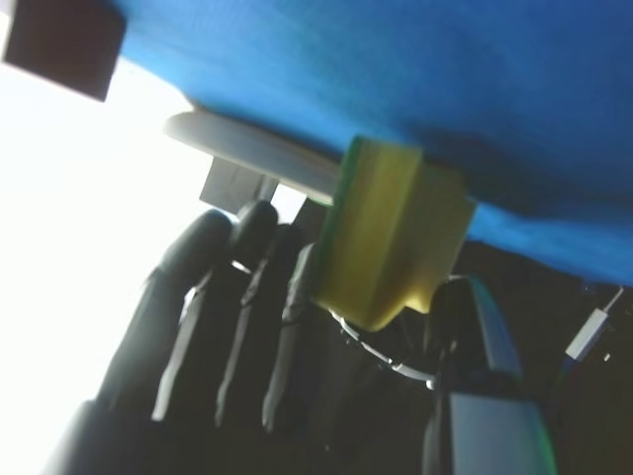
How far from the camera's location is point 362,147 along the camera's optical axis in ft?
0.432

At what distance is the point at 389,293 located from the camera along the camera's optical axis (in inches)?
5.46

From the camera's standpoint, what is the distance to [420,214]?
0.451ft

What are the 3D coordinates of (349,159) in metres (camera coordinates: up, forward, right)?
(0.043, 0.135, 0.010)

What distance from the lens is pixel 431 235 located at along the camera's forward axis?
0.513 ft

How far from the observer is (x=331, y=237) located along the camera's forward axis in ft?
0.440

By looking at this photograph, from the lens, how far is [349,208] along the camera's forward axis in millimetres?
133

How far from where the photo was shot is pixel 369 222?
0.427 feet

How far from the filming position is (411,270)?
151 mm

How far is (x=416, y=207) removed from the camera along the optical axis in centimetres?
13.2

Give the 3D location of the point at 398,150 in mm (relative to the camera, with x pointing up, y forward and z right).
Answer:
(43, 125, 27)
